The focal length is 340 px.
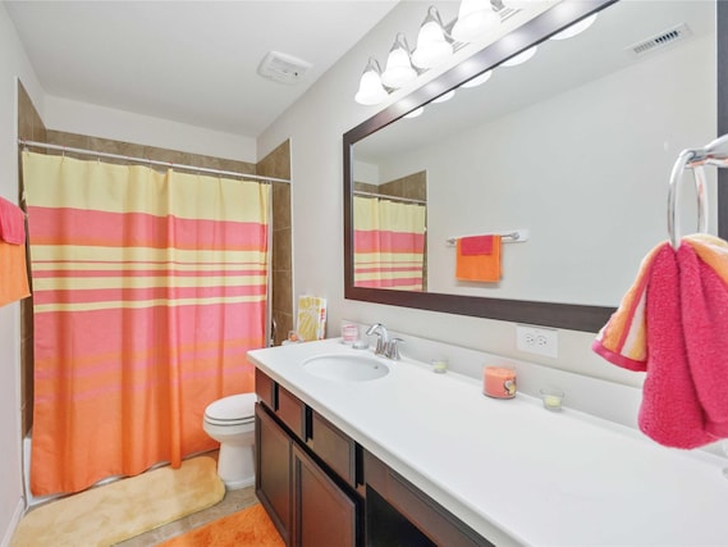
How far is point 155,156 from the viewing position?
2534mm

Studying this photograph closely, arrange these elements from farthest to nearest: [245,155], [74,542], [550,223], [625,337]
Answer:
1. [245,155]
2. [74,542]
3. [550,223]
4. [625,337]

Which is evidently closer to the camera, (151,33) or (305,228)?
(151,33)

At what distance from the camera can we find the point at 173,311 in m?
2.05

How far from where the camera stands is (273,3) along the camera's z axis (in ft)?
4.90

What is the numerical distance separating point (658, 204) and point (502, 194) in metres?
0.41

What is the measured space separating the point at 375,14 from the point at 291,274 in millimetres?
1597

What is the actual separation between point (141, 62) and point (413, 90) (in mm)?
1574

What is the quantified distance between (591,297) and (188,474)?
226 centimetres

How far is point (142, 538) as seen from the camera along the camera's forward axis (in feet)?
4.99

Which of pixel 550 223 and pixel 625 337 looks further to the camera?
pixel 550 223

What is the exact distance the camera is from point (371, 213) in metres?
1.69

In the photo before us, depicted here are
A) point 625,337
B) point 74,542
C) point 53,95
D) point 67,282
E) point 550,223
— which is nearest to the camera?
point 625,337

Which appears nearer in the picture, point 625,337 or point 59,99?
point 625,337

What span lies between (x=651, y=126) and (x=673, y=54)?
0.52 feet

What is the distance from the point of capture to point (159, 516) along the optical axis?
1645 millimetres

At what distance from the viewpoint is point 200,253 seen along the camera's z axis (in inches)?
86.1

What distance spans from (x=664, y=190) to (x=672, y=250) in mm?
431

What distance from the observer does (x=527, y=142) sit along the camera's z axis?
1066 millimetres

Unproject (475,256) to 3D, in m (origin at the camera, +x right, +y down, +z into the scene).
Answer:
(0.39, -0.06, 1.21)

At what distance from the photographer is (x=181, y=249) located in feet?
6.94

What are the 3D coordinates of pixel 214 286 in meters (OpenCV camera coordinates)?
(-1.00, 0.09, 2.23)

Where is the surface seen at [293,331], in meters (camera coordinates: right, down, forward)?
(-0.49, 0.40, 2.35)
